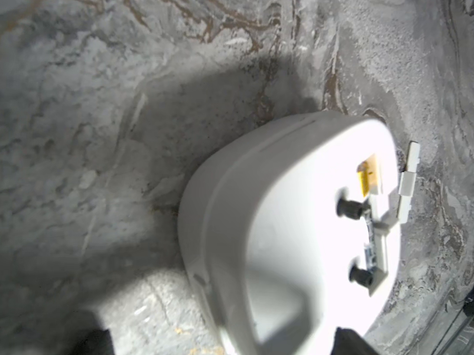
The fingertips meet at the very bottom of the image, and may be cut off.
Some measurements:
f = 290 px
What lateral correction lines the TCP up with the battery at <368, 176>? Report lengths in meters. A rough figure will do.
right by 0.05 meters
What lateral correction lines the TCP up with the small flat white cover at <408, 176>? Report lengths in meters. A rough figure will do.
right by 0.13 meters
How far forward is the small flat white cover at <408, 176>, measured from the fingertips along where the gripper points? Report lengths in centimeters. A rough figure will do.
13 centimeters
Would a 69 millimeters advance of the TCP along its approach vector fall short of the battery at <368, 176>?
no
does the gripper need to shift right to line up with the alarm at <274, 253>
yes
